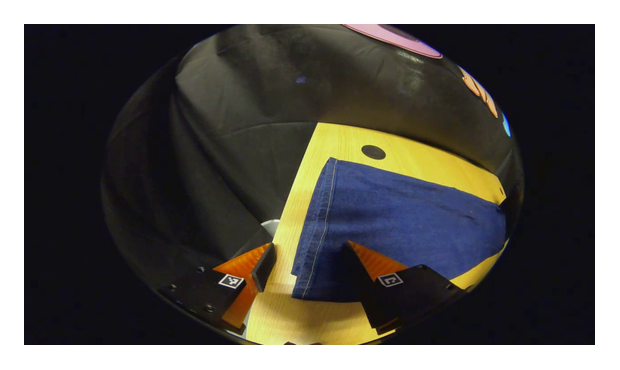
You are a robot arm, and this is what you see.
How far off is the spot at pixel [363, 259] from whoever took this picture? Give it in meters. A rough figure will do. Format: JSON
{"result_m": 0.10}
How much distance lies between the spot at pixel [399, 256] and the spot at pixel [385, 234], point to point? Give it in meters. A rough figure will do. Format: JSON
{"result_m": 0.04}
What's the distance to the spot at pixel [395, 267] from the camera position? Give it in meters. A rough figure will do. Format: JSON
{"result_m": 0.07}
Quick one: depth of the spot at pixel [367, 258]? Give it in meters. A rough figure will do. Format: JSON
{"result_m": 0.10}
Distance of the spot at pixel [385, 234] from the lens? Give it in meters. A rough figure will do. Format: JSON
{"result_m": 0.14}
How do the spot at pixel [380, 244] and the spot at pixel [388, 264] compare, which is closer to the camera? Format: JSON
{"result": "spot at pixel [388, 264]"}
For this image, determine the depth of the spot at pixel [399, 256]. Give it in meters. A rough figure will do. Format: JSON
{"result_m": 0.12}
